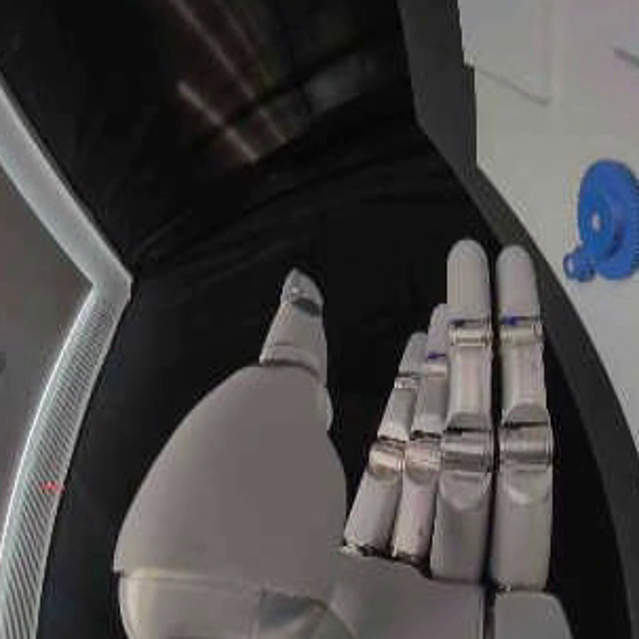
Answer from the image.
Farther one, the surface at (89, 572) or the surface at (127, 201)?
the surface at (127, 201)

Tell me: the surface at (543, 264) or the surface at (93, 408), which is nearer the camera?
the surface at (543, 264)

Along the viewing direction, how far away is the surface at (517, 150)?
200 mm

